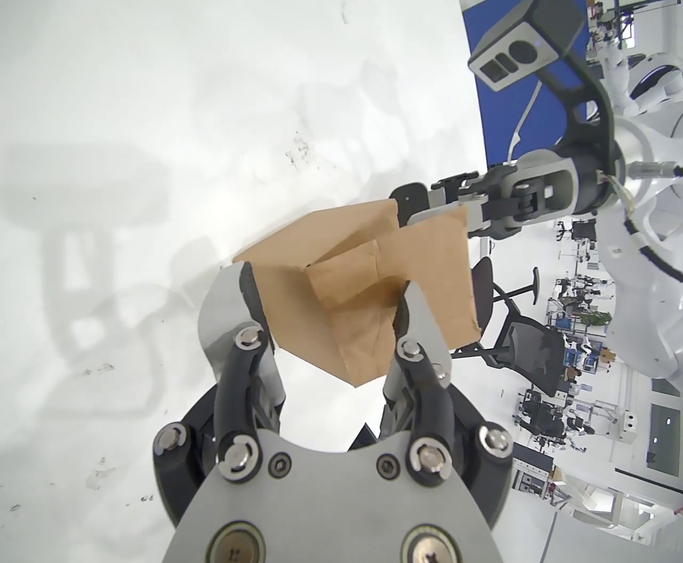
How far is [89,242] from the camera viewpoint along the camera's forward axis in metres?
0.119

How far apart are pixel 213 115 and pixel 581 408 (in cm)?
766.7

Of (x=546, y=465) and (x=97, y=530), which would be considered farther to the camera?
(x=546, y=465)

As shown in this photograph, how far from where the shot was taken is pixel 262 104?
171 mm

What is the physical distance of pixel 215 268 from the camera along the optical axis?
0.164m

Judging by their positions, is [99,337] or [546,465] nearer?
[99,337]

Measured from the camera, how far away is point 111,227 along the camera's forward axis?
0.409 feet

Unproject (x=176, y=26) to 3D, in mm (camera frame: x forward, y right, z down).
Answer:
(130, -88, -147)

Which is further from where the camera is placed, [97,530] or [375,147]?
[375,147]

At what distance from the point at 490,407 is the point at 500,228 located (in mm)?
4547

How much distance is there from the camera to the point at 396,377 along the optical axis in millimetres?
86

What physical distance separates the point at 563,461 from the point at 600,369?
235.8cm

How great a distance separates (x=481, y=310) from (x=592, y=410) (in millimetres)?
6285

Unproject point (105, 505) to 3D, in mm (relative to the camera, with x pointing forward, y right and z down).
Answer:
(133, -132, 127)

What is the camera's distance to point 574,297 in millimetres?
5718

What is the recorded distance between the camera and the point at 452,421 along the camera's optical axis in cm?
6.8

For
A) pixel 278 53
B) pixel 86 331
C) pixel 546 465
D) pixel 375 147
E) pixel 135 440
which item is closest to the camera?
pixel 86 331

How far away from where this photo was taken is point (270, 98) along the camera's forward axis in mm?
174

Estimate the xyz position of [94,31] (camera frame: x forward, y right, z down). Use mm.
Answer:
(106, -116, -125)

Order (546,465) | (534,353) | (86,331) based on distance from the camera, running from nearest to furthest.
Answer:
(86,331) → (534,353) → (546,465)

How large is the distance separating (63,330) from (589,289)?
26.237 ft

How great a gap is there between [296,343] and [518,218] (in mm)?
169

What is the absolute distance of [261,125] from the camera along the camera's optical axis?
6.79 inches
